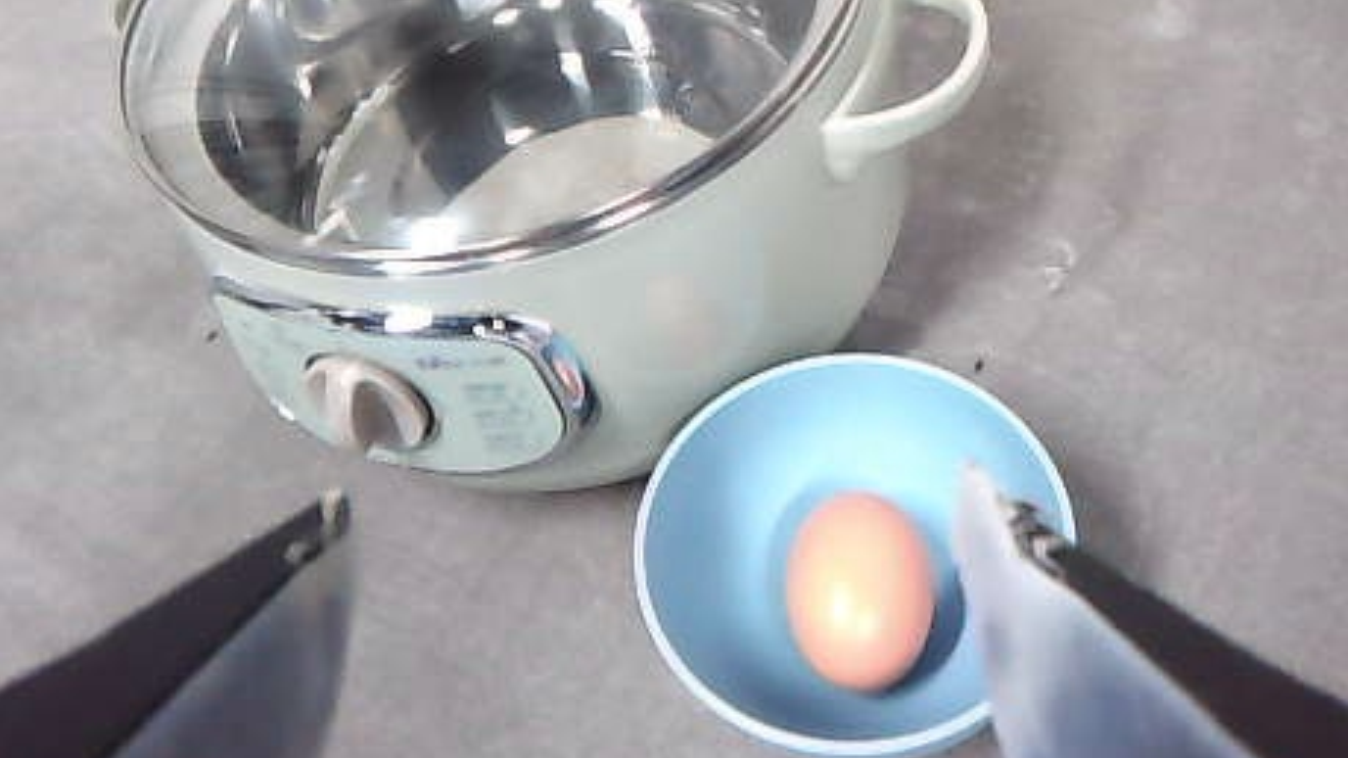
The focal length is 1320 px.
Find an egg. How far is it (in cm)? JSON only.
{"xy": [856, 592], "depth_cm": 36.8}
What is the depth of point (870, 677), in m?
0.36
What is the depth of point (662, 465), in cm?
38.3
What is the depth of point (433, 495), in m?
0.46
